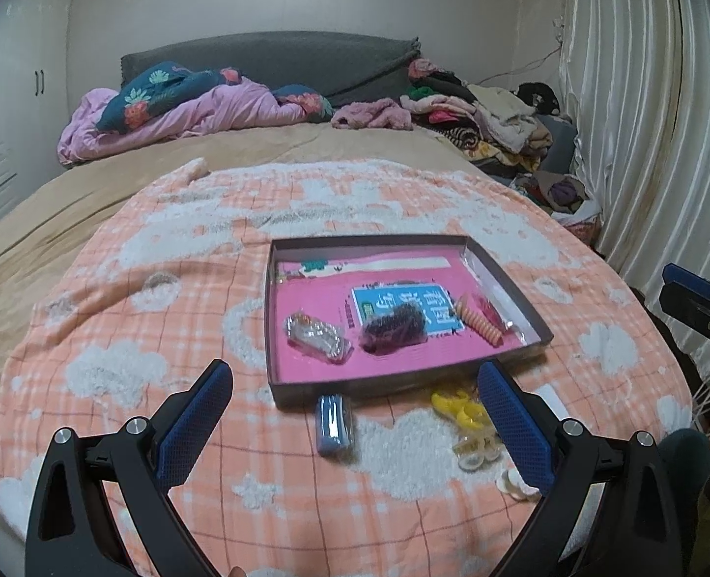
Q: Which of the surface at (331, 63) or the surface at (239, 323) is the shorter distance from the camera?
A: I'd say the surface at (239, 323).
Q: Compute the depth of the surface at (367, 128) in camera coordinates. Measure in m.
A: Somewhere near 1.35 m.
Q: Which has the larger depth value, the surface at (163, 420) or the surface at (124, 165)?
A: I think the surface at (124, 165).
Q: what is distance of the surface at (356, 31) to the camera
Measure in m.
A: Roughly 1.57 m.
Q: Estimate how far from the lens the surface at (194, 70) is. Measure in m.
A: Roughly 1.41 m.
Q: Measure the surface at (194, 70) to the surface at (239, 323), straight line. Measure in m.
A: Roughly 2.07 m in a straight line.
